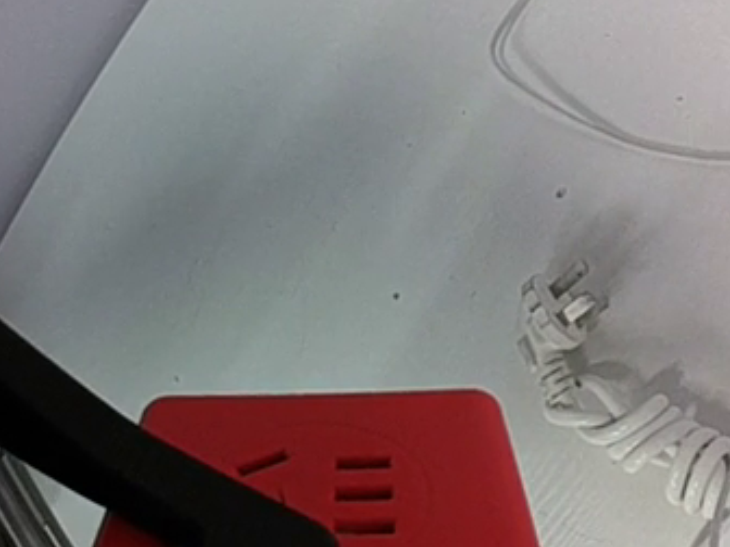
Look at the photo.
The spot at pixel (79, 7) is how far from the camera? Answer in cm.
47.9 cm
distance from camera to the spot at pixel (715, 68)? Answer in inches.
11.7 in
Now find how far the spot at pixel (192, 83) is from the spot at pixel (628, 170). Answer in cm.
27.9 cm
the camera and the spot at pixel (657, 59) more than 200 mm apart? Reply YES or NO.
YES
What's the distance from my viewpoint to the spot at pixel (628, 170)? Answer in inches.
12.2 in
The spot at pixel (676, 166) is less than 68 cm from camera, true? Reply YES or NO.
YES
